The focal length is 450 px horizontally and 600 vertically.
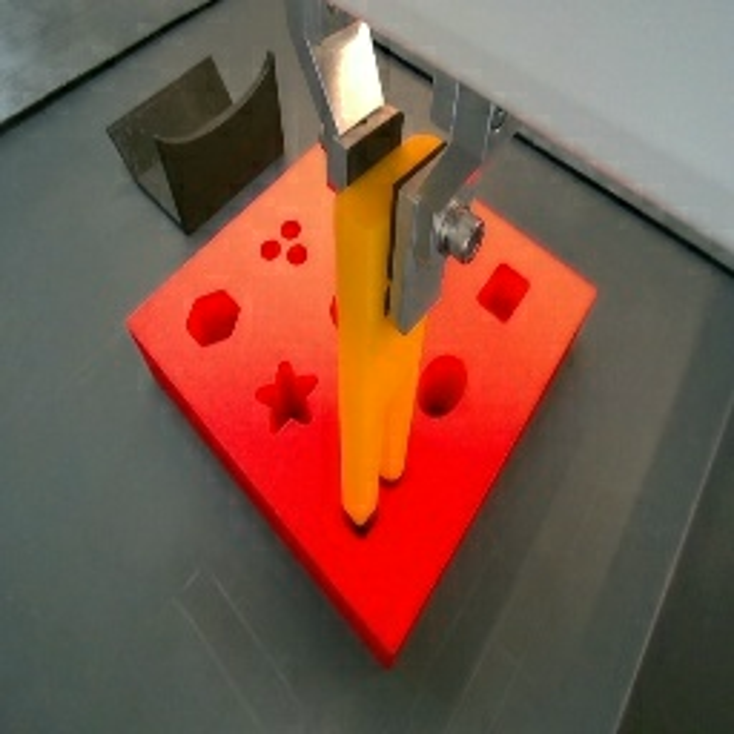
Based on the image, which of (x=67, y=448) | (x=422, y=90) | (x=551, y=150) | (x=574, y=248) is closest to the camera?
(x=67, y=448)

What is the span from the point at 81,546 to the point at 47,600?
0.028 metres

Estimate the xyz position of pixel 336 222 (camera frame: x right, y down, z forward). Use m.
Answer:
(-0.006, -0.032, 0.128)

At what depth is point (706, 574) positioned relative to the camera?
0.837ft

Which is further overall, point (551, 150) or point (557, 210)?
point (551, 150)

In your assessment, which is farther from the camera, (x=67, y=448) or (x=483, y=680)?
(x=67, y=448)

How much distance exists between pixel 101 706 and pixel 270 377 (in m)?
0.165

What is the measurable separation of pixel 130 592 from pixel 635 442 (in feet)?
1.124

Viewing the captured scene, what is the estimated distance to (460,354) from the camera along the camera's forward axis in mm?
285

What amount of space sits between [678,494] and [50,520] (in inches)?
16.35

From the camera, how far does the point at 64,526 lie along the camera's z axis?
0.942 ft

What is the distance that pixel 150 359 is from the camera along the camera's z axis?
295 mm

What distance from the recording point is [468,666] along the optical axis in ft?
0.838

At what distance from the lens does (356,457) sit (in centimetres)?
19.3

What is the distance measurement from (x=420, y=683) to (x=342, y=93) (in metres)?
0.233

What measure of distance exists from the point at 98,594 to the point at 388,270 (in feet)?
0.811

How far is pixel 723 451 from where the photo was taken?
12.06 inches

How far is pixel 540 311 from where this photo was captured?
0.300 metres

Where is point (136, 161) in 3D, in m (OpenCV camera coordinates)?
(-0.208, -0.146, 0.416)

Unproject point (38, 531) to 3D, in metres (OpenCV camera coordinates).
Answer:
(-0.205, 0.078, 0.286)

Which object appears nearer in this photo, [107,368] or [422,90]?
[107,368]

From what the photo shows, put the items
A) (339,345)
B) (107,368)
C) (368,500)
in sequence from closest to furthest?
(339,345), (368,500), (107,368)

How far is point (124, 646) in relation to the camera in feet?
0.847
